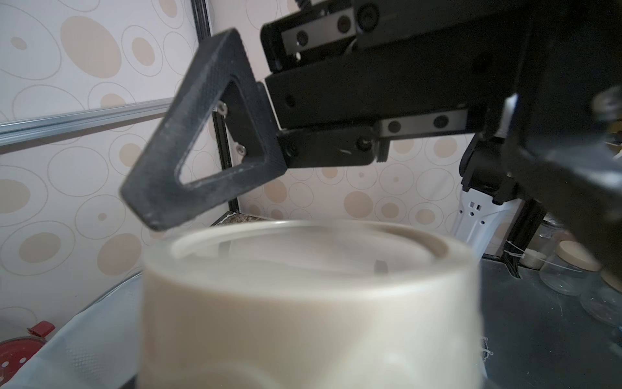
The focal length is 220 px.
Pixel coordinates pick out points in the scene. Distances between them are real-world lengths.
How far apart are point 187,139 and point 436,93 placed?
9.5cm

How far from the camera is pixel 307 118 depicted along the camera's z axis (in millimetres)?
114

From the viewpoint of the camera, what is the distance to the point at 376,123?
0.10 meters

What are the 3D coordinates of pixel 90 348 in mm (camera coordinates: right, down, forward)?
(-242, 159, 239)

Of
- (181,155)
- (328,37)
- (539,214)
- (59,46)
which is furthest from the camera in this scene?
(539,214)

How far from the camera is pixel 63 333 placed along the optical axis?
219 mm

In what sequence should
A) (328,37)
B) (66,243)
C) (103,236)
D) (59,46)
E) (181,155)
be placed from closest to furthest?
(181,155)
(328,37)
(59,46)
(66,243)
(103,236)

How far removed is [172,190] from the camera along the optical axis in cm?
6.6

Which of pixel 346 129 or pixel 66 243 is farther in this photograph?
pixel 66 243

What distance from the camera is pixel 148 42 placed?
0.57m

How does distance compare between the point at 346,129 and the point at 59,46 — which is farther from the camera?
the point at 59,46

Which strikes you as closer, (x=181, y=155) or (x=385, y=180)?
(x=181, y=155)

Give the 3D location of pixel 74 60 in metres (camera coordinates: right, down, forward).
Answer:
(-0.482, -0.260, 0.445)

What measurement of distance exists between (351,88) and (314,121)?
0.079 feet

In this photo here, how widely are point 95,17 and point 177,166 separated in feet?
2.22

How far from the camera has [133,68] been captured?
54.7 centimetres

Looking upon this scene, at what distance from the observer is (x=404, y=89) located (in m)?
0.09

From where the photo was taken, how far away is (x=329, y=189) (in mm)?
795

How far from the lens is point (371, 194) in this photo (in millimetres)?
753

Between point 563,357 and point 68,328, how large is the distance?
83.9cm

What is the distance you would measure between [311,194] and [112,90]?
0.61 meters

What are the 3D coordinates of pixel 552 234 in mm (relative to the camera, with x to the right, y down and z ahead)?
(704, 106, 623)

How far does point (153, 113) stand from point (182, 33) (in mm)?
265
